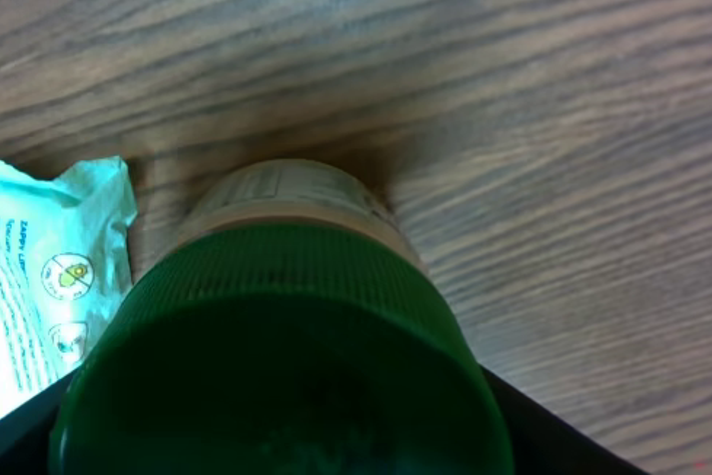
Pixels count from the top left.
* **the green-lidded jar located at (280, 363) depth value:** 59 mm
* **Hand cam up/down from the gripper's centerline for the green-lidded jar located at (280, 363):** up
